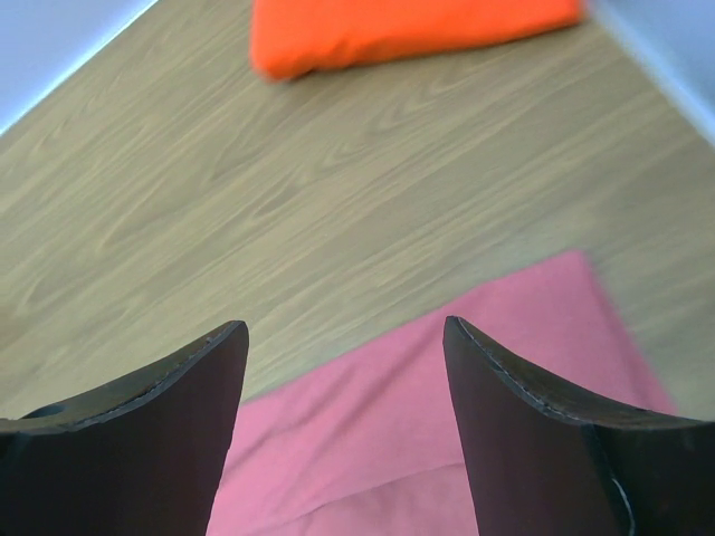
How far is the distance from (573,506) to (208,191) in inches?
14.71

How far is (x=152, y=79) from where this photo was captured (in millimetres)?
445

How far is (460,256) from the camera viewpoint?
288 millimetres

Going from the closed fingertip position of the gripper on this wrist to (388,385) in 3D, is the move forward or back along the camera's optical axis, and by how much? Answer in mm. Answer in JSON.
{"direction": "forward", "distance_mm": 138}

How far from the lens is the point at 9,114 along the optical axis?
0.521 meters

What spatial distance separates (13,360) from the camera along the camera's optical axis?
43.3cm

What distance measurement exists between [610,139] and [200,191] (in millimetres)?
316

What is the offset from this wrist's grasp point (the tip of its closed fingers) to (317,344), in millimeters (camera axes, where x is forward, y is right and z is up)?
(164, -24, -33)

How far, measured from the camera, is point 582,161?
271 mm

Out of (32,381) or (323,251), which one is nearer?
(323,251)

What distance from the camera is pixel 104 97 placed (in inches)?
18.43

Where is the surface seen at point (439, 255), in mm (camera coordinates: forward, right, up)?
(293, 53, 11)

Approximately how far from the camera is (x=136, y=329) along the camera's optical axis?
1.248 ft

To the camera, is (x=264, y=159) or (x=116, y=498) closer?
(x=116, y=498)

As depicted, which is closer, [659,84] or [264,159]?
[659,84]

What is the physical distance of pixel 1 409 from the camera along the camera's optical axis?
424 millimetres

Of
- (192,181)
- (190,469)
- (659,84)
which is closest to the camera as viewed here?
(190,469)

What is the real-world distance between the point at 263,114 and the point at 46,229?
0.274 meters

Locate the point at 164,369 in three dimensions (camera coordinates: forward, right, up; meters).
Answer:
(0.098, -0.043, -0.022)

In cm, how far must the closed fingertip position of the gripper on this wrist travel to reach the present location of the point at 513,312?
15.4

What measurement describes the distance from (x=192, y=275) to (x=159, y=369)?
288 mm

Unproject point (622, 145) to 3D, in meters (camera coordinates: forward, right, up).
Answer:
(0.264, 0.159, 0.076)

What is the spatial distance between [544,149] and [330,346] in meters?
0.193

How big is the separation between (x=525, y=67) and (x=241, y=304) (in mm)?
267

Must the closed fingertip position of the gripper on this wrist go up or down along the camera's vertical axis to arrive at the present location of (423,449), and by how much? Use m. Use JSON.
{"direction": "down", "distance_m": 0.090}

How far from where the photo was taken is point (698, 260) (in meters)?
0.236

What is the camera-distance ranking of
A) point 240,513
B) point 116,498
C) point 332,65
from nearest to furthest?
point 116,498, point 240,513, point 332,65
